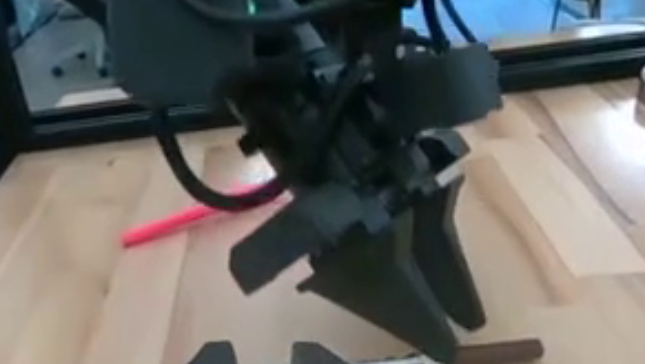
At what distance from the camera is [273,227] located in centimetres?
28.7

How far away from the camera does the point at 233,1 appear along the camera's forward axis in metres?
0.275

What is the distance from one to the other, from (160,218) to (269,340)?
0.578 ft

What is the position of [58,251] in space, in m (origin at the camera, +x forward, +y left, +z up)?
(0.497, 0.190, -0.049)

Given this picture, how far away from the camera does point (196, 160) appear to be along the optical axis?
24.58 inches

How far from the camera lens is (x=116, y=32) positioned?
279 mm

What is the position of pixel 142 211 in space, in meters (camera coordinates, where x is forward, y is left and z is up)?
(0.541, 0.138, -0.022)

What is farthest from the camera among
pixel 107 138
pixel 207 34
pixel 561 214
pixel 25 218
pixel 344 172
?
pixel 107 138

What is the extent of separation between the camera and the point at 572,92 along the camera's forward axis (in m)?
0.679

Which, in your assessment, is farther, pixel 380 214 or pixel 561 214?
pixel 561 214

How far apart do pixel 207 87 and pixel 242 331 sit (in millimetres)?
169

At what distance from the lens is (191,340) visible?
0.391 meters

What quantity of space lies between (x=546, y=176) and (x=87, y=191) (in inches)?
13.92

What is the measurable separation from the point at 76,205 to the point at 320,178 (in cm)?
33.0

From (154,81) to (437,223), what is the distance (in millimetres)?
167

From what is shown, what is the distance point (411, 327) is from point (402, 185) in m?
0.065

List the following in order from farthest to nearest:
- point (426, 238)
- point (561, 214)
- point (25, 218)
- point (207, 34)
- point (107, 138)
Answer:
point (107, 138)
point (25, 218)
point (561, 214)
point (426, 238)
point (207, 34)

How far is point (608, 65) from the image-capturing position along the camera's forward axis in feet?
2.300

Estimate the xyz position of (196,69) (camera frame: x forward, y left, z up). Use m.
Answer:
(0.275, 0.049, 0.042)

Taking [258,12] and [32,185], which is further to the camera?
[32,185]

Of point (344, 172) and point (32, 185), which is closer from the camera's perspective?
point (344, 172)

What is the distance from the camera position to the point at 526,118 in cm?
63.8

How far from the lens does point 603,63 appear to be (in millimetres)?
700
